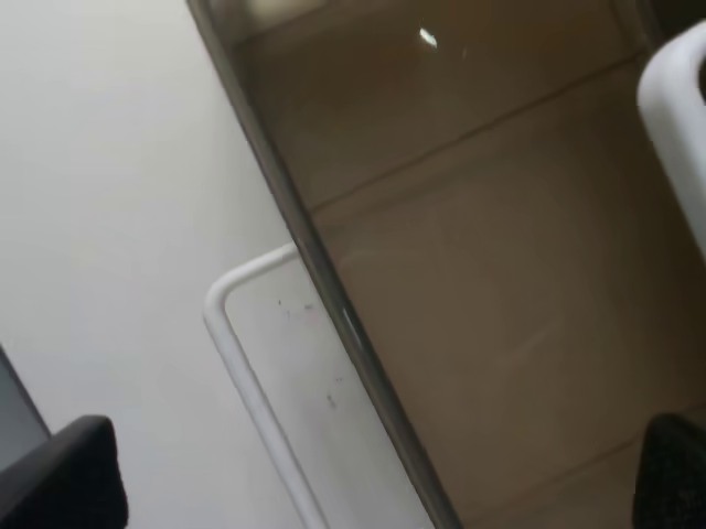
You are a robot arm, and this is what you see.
Query: I want to know how far the point at (270, 341) is from the camera.
Result: 0.25 m
Query: I want to know how far the point at (475, 222) is from the camera.
Result: 0.26 m
Query: I want to know how far the point at (356, 46) is from the camera.
Result: 0.25 m
